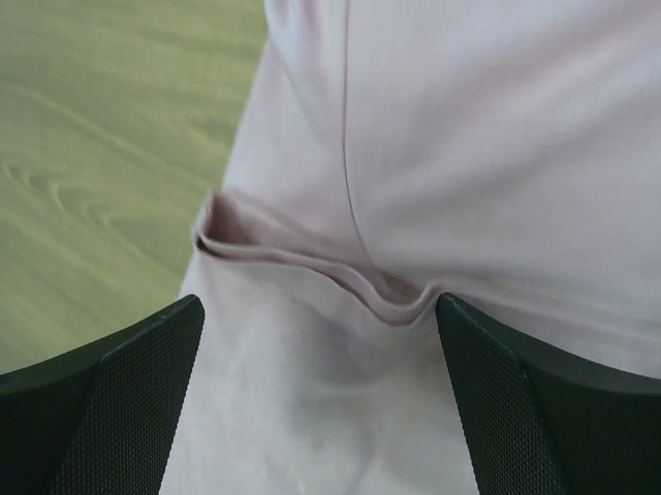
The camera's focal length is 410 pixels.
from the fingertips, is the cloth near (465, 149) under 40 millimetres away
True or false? false
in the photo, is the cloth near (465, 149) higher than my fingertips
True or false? true
